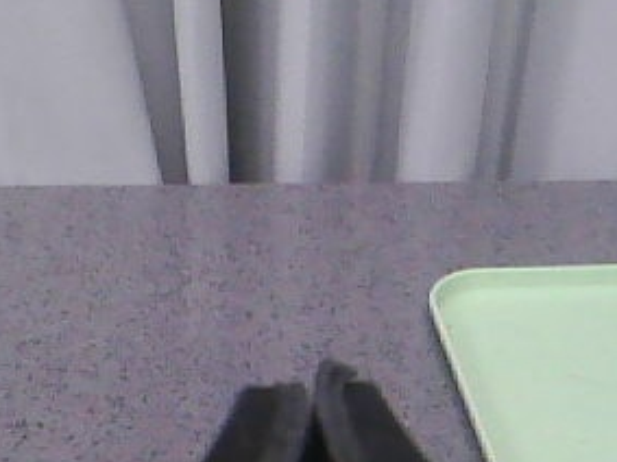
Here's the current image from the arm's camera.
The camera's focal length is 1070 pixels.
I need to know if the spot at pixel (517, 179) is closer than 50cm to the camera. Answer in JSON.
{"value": false}
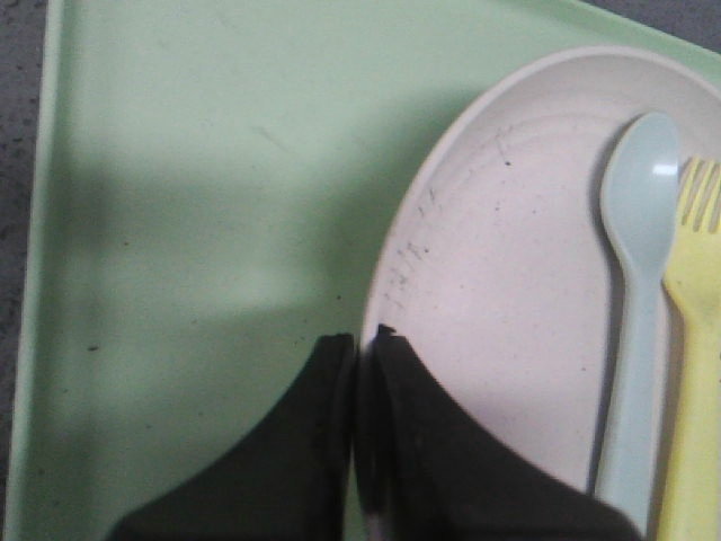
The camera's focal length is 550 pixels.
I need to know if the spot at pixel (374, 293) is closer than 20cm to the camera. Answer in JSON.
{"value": true}
